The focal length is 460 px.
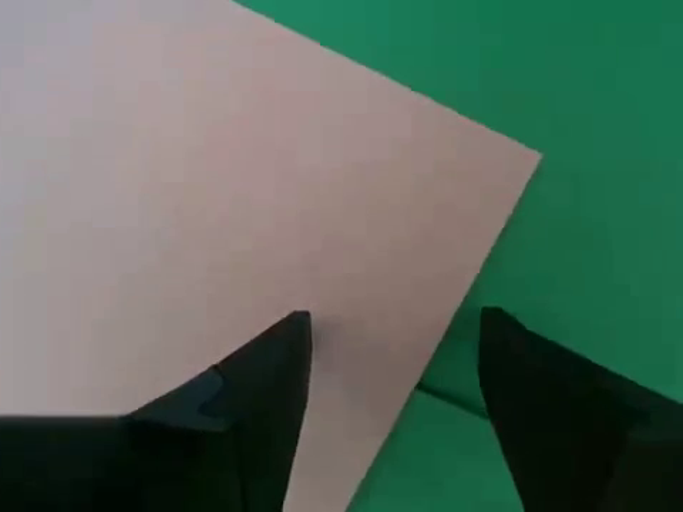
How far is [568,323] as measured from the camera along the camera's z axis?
0.10 m

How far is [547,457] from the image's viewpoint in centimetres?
7.1

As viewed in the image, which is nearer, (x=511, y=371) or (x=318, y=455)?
(x=511, y=371)

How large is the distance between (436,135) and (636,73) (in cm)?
4.8

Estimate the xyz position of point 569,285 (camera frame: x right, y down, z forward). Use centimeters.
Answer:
(5.2, 0.7, 10.3)

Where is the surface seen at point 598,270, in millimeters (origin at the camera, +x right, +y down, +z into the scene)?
(58, 3, 102)

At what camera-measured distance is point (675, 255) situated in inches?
3.95

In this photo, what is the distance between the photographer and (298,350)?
3.29 inches

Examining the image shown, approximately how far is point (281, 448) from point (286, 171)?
0.221 ft

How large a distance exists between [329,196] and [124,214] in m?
0.05

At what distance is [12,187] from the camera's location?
0.404 ft

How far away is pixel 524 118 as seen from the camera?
0.11m

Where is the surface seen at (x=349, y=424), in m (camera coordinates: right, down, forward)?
(0.002, 0.040, 0.110)

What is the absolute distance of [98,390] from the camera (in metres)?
0.12

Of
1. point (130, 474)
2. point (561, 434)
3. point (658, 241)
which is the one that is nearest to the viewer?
point (130, 474)

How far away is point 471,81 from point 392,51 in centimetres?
2.1

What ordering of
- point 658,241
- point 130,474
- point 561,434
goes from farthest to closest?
point 658,241 > point 561,434 > point 130,474

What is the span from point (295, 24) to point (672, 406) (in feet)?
0.36

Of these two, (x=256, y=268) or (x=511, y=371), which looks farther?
(x=256, y=268)

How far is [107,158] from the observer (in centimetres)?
11.9

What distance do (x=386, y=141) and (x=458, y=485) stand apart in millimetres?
83

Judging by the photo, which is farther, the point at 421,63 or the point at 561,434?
the point at 421,63

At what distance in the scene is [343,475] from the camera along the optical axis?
0.11 metres
